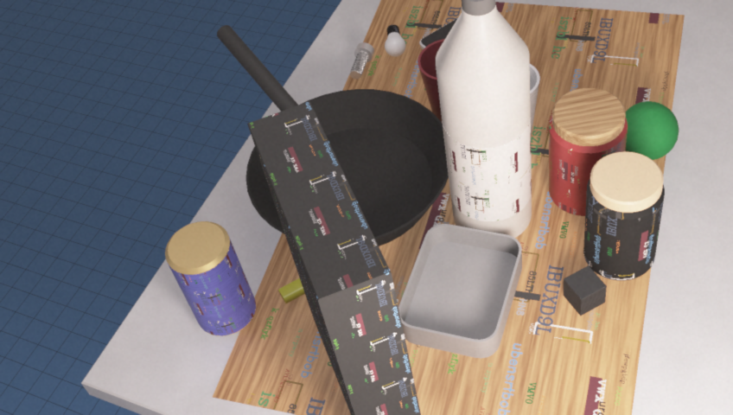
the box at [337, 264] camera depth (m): 0.69
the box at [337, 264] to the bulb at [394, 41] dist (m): 0.62
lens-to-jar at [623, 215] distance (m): 0.91
